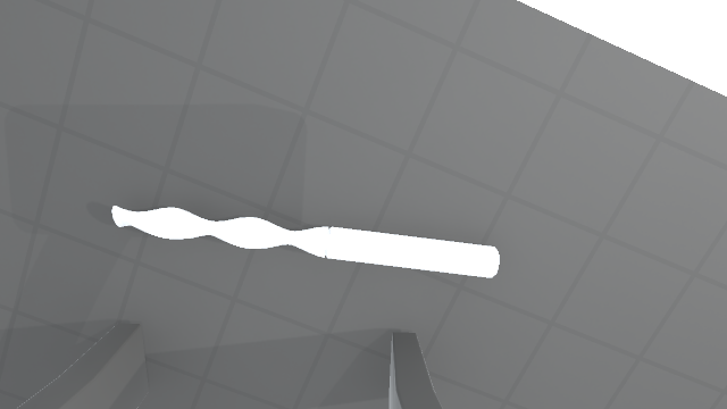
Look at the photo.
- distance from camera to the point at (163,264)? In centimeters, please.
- It's roughly 12.7 cm from the lens.
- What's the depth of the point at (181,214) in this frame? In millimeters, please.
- Depth: 118 mm.
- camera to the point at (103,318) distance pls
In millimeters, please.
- Looks like 131 mm.
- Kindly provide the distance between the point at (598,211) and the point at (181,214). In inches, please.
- That's roughly 3.9 in.
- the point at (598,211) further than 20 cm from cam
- Nope.
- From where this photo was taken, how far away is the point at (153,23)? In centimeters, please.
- Approximately 11.1 cm.
